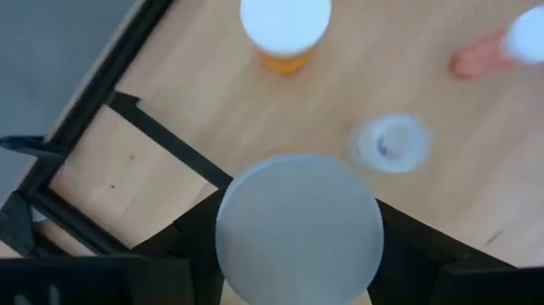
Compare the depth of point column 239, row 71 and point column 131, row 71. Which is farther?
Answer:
That would be point column 131, row 71.
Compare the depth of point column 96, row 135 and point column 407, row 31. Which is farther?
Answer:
That would be point column 96, row 135.
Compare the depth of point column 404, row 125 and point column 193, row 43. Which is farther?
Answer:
That would be point column 193, row 43.
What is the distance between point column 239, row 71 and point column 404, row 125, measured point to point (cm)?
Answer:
It's about 11.9 centimetres.
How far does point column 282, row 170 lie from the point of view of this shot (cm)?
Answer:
It's 7.5 centimetres away.
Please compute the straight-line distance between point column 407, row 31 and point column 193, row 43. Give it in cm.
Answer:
About 15.3 centimetres.
